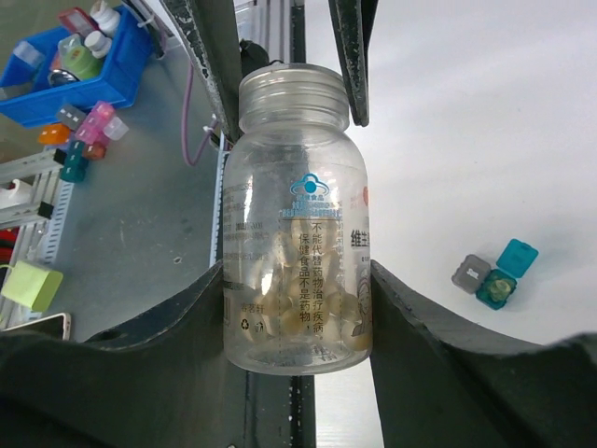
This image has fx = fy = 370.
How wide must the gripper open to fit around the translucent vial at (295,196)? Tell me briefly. It measures about 48mm.
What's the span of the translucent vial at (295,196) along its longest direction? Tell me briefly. I'd put the translucent vial at (295,196) at 96mm.
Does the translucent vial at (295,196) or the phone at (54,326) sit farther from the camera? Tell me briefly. Probably the phone.
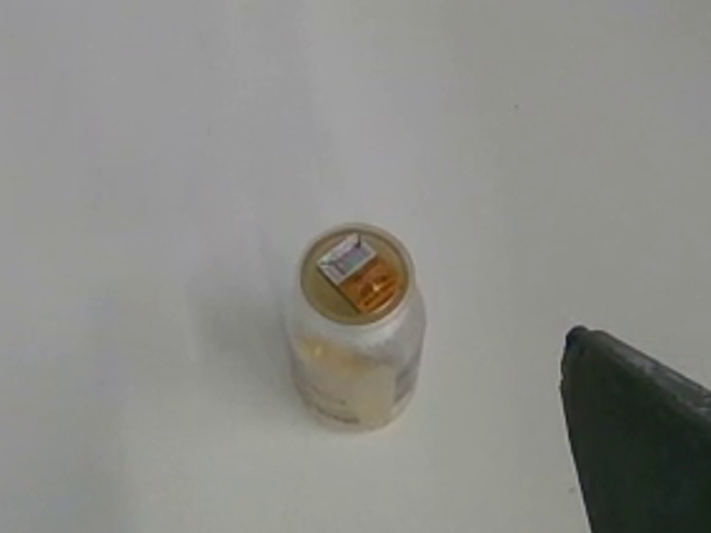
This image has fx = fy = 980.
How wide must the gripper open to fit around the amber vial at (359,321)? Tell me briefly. It measures about 48mm.
